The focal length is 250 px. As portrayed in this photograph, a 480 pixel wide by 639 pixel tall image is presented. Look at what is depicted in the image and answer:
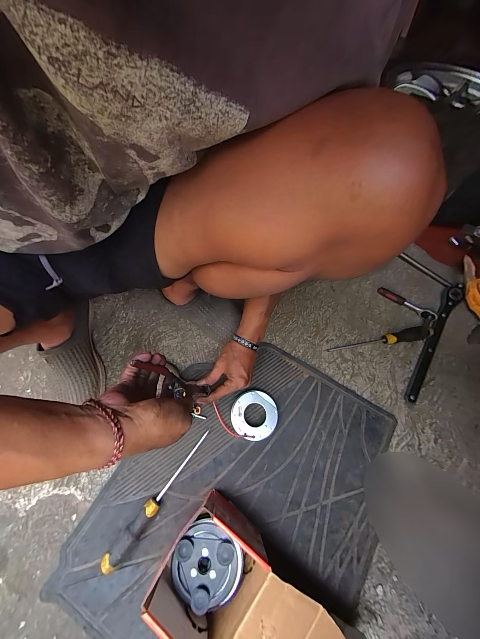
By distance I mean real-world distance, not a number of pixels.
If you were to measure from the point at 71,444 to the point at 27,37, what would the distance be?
0.730 ft

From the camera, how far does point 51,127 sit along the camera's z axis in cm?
17.4

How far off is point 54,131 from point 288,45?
0.165 meters

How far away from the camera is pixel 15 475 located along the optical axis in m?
0.151

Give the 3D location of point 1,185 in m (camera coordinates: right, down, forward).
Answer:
(-0.179, -0.100, 0.187)

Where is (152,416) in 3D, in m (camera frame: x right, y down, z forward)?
(-0.081, 0.089, 0.229)

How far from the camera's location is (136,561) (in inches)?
16.59

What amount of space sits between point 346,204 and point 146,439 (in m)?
0.239

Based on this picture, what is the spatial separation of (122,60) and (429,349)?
707 millimetres

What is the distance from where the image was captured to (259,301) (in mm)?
451

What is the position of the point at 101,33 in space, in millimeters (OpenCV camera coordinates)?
(-60, -125, 109)

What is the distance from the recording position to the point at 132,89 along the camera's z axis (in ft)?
0.415

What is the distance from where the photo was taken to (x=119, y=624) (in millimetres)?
392

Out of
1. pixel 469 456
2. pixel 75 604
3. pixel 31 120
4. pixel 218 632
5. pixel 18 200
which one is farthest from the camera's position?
pixel 469 456

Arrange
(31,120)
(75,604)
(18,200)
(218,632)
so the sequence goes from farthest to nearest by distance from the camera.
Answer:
1. (75,604)
2. (218,632)
3. (18,200)
4. (31,120)

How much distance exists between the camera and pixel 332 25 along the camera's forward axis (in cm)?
15.0

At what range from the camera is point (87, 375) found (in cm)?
47.8

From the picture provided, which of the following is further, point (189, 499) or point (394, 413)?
point (394, 413)

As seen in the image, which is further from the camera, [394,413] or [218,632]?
[394,413]

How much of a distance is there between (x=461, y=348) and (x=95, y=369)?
2.676 feet

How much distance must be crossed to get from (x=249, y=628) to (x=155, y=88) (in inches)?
21.90

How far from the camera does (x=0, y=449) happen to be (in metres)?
0.146

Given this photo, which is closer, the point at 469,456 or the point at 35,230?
the point at 35,230
